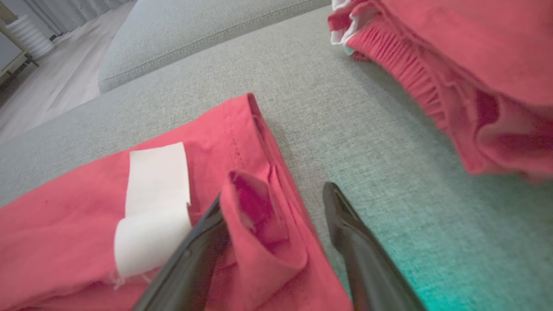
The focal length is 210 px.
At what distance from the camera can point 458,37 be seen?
0.215 ft

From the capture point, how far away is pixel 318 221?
91 millimetres

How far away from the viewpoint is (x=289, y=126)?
12.5 centimetres

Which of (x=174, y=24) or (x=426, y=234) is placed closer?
(x=426, y=234)

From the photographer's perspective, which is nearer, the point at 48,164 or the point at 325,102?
the point at 325,102

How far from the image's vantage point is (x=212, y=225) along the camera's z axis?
8.0 cm

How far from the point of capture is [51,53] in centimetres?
217.0

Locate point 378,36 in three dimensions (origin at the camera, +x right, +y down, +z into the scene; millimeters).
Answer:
(50, -68, 104)

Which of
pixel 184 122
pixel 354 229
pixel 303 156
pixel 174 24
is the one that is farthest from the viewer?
pixel 174 24

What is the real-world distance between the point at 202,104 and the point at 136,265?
0.118 meters

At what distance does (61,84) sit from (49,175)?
6.599 ft

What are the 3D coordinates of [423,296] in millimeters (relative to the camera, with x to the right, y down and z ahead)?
(50, 42, 70)

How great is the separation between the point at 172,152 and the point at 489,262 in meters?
0.139

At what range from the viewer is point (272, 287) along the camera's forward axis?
73 mm

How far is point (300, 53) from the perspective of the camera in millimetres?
171

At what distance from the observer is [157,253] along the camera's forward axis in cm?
7.9

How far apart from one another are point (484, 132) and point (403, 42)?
53 millimetres

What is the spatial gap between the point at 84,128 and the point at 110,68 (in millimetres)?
284

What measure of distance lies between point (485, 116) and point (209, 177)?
0.109 m

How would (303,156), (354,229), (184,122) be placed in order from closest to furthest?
(354,229) < (303,156) < (184,122)

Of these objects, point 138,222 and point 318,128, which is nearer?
point 138,222

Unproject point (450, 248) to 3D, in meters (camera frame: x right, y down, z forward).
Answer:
(0.063, 0.028, 0.076)

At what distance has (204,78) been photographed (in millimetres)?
185
